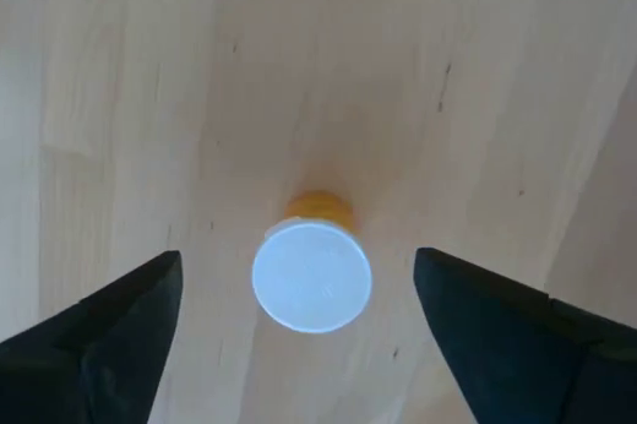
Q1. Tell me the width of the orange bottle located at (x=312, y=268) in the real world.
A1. That'd be about 4.4 cm.

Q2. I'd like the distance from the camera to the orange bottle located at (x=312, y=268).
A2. Looks like 14.9 cm.

